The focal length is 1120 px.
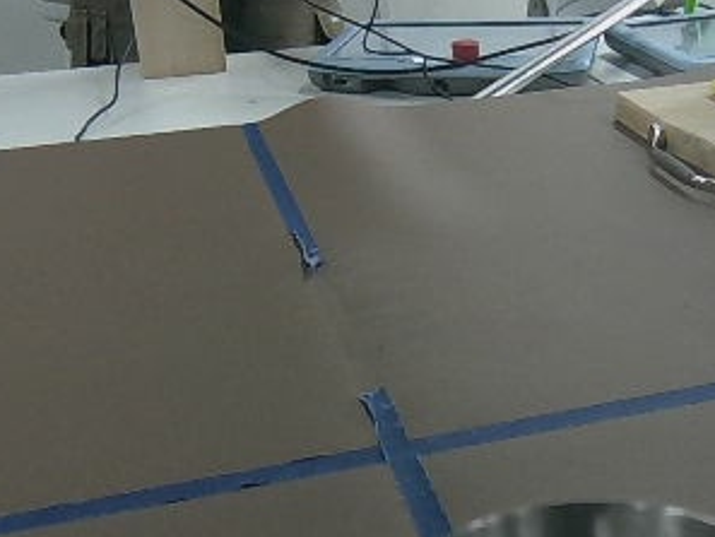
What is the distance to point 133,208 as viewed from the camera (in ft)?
1.94

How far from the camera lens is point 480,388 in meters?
0.39

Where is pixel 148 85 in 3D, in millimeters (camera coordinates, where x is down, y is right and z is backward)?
(-200, -228, -1276)

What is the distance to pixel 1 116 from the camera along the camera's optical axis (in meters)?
1.18

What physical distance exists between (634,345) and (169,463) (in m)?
0.17

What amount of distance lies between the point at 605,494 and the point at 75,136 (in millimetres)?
860

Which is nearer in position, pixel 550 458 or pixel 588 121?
pixel 550 458

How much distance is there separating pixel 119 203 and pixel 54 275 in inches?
3.63

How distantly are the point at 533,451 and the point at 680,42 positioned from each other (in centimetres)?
93.3

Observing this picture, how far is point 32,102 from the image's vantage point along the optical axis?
123.7 cm

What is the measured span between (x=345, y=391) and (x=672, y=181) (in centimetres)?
26.0

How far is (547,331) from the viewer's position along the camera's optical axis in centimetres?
42.9

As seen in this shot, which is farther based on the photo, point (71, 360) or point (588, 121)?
point (588, 121)

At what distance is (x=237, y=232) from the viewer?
0.55 m

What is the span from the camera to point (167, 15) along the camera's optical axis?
126.4 cm

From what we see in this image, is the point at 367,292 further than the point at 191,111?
No

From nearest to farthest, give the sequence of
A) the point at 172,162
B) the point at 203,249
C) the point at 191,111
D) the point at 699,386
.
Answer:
the point at 699,386, the point at 203,249, the point at 172,162, the point at 191,111

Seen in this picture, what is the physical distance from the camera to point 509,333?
430mm

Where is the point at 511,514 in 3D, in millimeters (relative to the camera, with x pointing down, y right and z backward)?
(34, 21, -153)

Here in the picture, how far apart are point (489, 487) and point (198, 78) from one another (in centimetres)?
101.1

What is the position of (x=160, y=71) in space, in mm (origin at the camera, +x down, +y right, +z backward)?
(-218, -216, -1286)

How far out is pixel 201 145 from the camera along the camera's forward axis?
2.253 ft

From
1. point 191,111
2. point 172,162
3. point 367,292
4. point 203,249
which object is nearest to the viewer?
point 367,292
